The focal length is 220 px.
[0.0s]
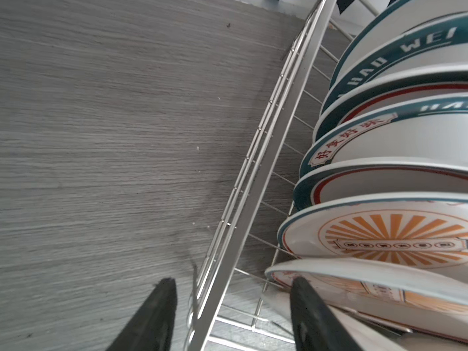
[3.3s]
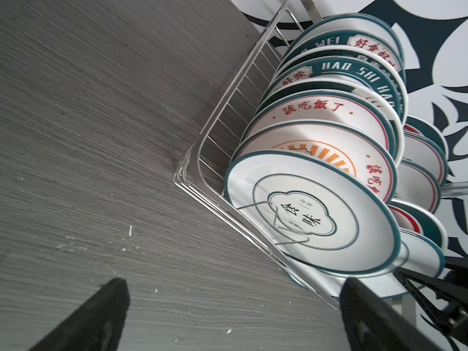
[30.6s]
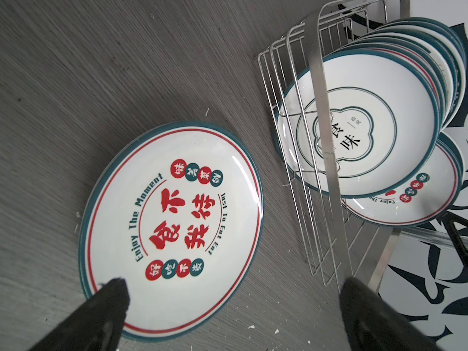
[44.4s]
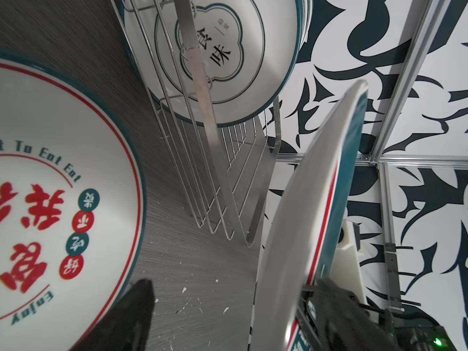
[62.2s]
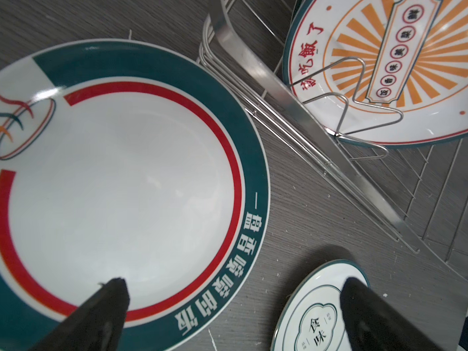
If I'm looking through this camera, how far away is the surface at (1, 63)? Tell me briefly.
It's 142 mm away.
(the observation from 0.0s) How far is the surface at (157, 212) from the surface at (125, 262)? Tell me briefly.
I'd say 47 mm.
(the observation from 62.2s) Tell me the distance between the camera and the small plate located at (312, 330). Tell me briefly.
It's 298 mm away.
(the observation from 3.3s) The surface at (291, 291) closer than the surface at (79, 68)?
No.
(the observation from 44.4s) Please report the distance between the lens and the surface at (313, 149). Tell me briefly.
Looks like 129 mm.
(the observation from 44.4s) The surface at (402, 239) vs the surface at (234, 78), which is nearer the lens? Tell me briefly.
The surface at (234, 78) is closer.
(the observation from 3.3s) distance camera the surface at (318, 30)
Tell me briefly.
Roughly 299 mm.
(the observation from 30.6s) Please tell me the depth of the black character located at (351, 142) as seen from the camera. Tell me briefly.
Looks like 293 mm.
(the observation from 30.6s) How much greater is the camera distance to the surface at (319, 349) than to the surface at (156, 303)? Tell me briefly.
Estimated 313 mm.
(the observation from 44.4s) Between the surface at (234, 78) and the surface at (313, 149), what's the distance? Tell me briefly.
Close to 164 mm.
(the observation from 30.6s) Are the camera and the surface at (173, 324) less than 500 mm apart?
Yes.
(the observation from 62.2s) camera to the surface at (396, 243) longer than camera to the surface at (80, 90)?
Yes.
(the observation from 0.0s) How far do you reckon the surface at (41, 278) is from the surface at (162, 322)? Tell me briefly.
The distance is about 156 mm.
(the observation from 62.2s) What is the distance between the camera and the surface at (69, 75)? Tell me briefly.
It's 126 mm away.
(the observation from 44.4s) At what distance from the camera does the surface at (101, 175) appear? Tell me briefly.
It's about 197 mm away.
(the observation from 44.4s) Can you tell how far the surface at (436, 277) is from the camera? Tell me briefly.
746 mm, roughly.
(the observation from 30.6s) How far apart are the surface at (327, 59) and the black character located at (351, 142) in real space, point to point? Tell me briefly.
Close to 103 mm.
